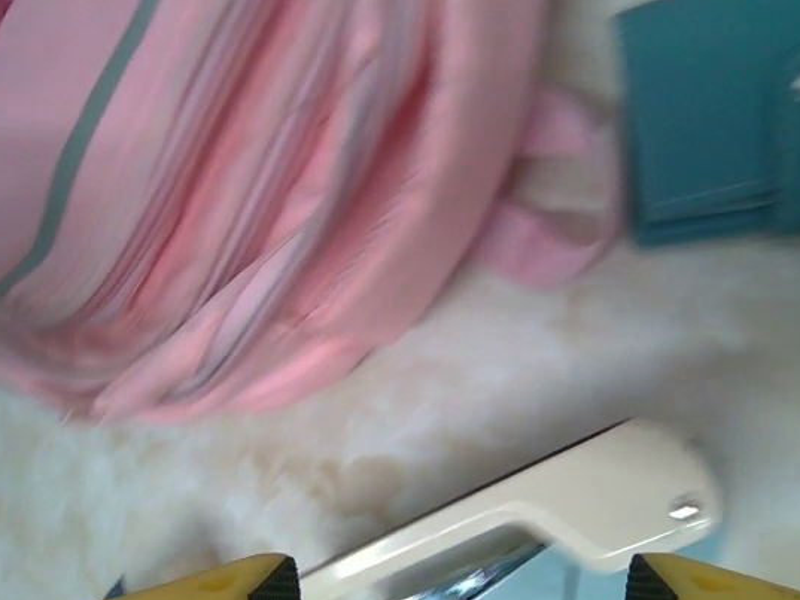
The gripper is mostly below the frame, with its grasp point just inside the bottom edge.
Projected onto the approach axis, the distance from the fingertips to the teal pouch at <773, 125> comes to 112 mm.
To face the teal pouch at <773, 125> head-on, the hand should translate 91 mm to the right and 61 mm up.
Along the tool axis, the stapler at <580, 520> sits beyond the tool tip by 54 mm.
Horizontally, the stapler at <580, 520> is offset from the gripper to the right.
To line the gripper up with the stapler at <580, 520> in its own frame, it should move 32 mm to the right and 34 mm down.
